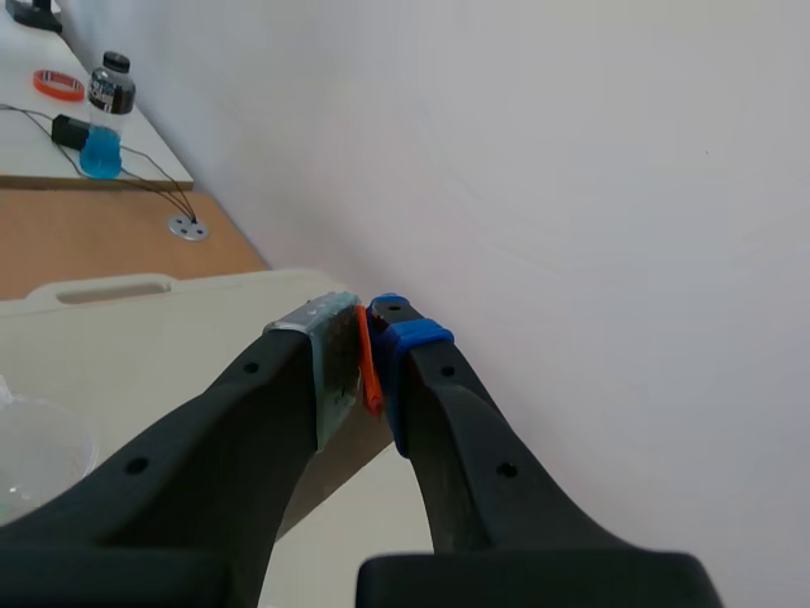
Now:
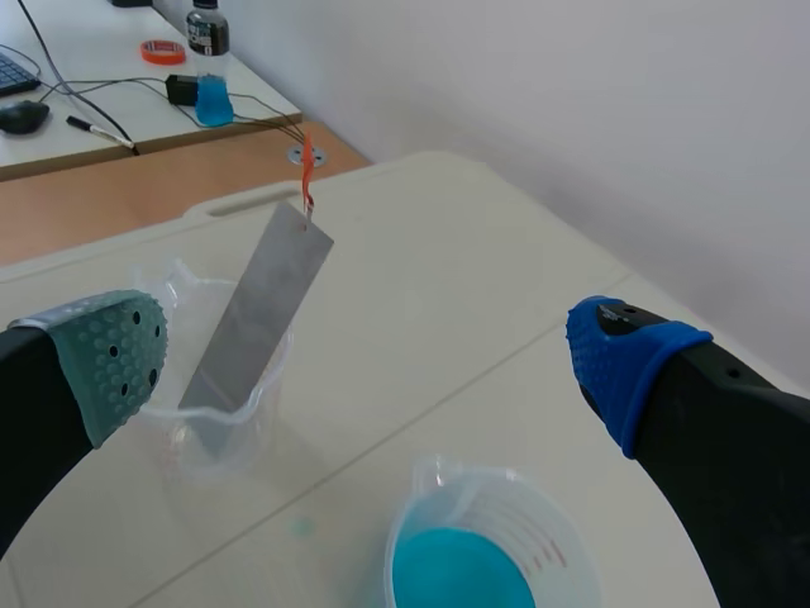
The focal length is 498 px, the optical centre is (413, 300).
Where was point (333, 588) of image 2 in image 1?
out of view
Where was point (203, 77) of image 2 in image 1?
[95, 128]
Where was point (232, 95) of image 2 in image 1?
[124, 149]
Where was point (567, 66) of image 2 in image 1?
[435, 219]
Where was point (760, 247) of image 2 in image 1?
[559, 405]
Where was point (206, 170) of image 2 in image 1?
[75, 221]
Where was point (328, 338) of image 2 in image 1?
hidden
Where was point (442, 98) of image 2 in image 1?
[328, 211]
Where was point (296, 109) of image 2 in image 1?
[189, 177]
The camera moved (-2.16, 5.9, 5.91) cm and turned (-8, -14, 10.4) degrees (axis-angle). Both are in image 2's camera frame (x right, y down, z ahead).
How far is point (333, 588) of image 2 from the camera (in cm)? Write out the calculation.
Match in image 1: out of view, so can't triangulate
Depth ~ 26.3 cm
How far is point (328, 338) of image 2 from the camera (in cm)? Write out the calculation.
Match in image 1: hidden, so can't triangulate
Depth ~ 38.2 cm
